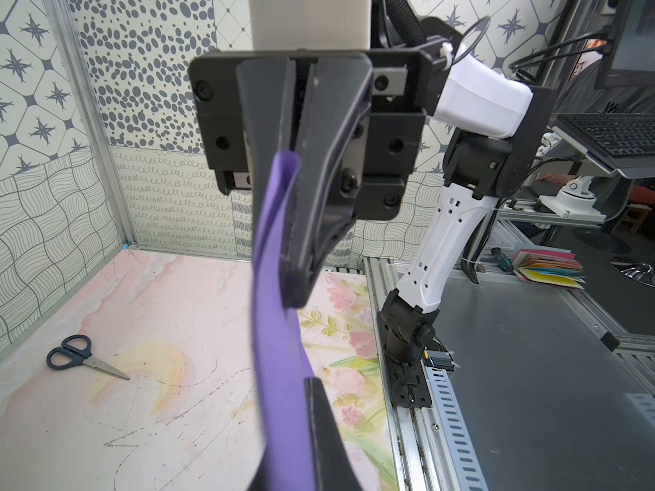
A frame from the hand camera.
[INFO] depth to the point at 61,345 (cm): 50.4
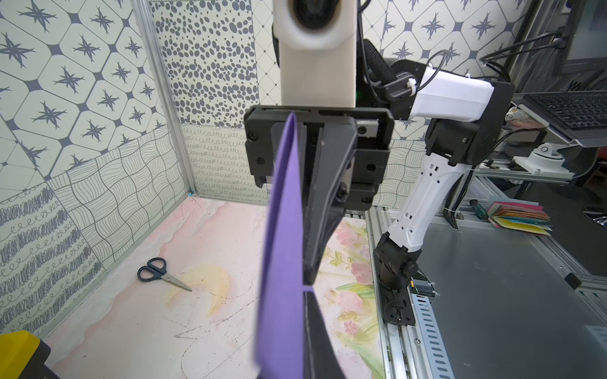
[INFO] depth to the point at 149,336 (cm): 46.1
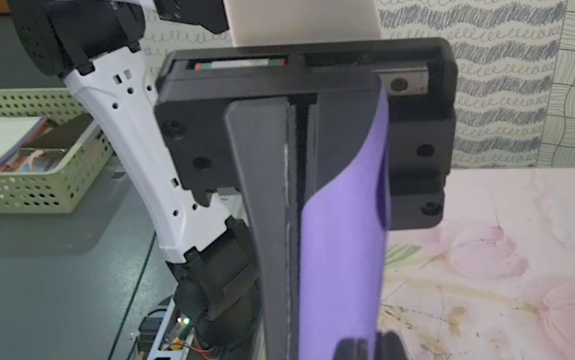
[INFO] depth to the point at 177,132 (cm): 16.9
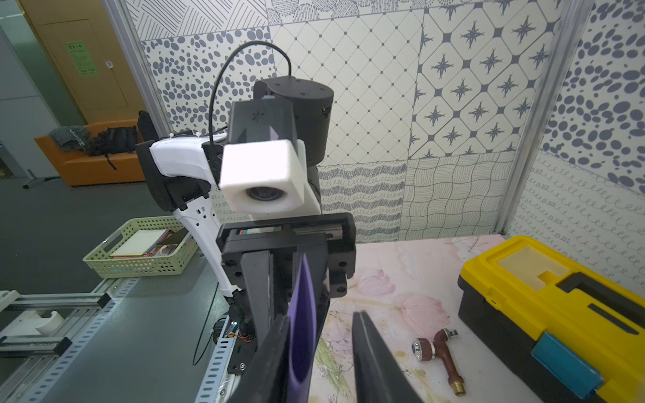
[INFO] depth to the point at 312,29 (cm): 53.0
